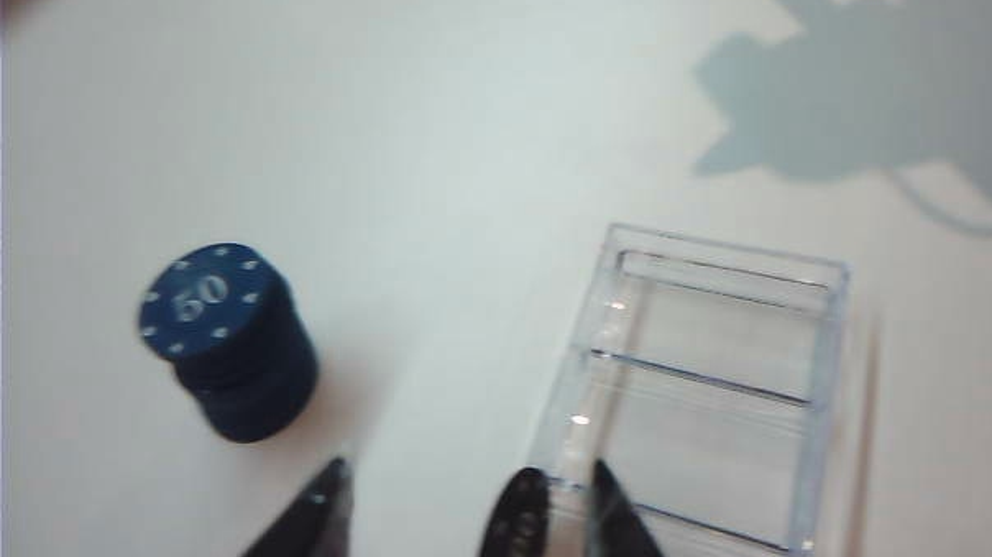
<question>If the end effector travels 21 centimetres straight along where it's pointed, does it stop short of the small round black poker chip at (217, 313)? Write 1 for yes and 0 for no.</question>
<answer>0</answer>
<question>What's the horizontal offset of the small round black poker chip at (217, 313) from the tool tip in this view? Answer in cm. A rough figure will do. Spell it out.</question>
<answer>left eight centimetres</answer>
